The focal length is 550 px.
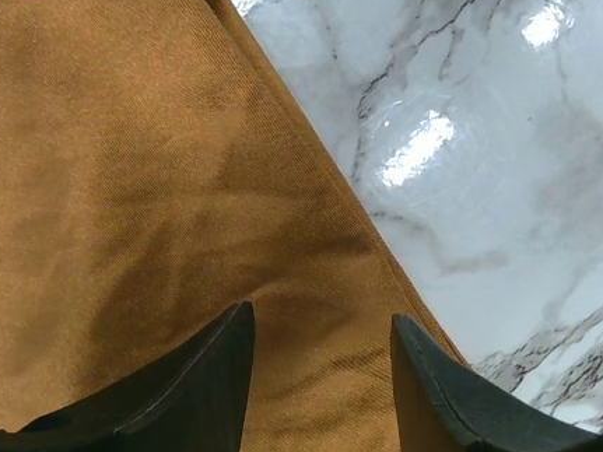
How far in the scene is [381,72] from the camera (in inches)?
6.49

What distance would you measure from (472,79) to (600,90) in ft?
0.149

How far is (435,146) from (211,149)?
69mm

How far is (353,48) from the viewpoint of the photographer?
162 mm

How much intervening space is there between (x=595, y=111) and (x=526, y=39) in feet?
0.113

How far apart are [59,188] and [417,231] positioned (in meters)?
0.109

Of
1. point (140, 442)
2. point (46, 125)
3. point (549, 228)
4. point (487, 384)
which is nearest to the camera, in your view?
point (140, 442)

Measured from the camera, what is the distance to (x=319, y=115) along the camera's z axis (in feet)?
0.544

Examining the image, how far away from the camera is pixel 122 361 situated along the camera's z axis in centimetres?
17.5

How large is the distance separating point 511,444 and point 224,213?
4.71 inches

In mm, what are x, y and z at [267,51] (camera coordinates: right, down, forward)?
(-9, -50, 160)

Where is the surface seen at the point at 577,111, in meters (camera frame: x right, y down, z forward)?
(0.090, -0.038, 0.175)

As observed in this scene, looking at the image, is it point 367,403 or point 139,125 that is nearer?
point 139,125

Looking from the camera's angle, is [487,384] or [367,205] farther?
[367,205]

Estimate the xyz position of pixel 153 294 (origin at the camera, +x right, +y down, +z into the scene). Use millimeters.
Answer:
(-46, 21, 172)

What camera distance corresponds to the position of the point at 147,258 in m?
0.169

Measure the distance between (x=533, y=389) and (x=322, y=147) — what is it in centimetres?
12.2

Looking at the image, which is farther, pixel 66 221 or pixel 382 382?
pixel 382 382

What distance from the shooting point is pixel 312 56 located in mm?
162

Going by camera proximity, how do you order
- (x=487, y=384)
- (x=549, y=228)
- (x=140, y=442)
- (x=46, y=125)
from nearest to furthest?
1. (x=140, y=442)
2. (x=487, y=384)
3. (x=46, y=125)
4. (x=549, y=228)

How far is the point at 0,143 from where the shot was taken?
0.158 meters

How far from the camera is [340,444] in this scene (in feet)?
0.630

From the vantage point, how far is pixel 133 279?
0.170 metres
